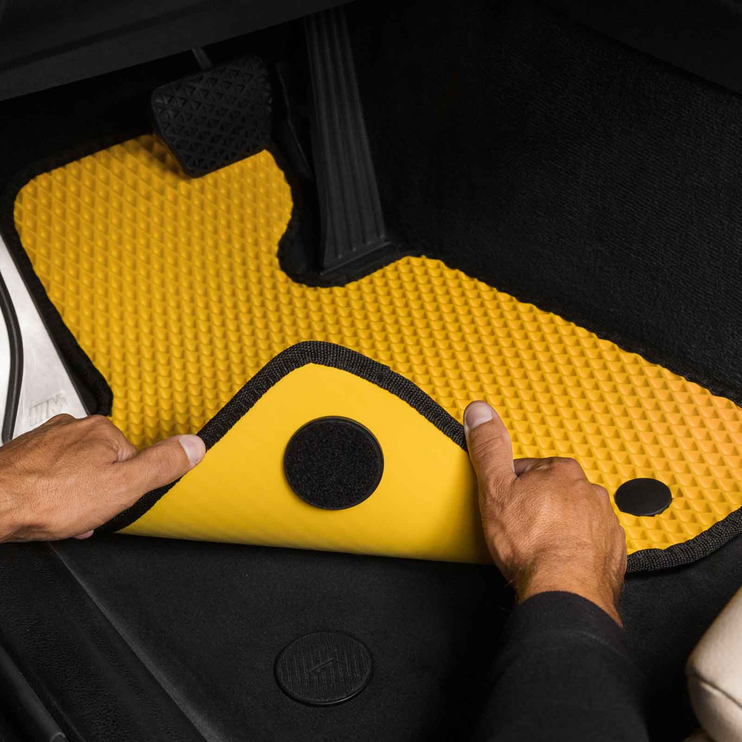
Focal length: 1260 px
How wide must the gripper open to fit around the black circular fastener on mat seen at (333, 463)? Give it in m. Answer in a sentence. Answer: A grasp on the black circular fastener on mat seen at (333, 463) requires a jaw opening of about 0.062 meters.
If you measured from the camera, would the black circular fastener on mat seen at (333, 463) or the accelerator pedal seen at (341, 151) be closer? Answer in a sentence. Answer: Between the black circular fastener on mat seen at (333, 463) and the accelerator pedal seen at (341, 151), the one closer to the camera is the black circular fastener on mat.
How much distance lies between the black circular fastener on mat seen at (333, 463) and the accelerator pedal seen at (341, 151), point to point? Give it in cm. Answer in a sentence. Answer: The accelerator pedal seen at (341, 151) lies at a distance from the black circular fastener on mat seen at (333, 463) of about 34.4 centimeters.
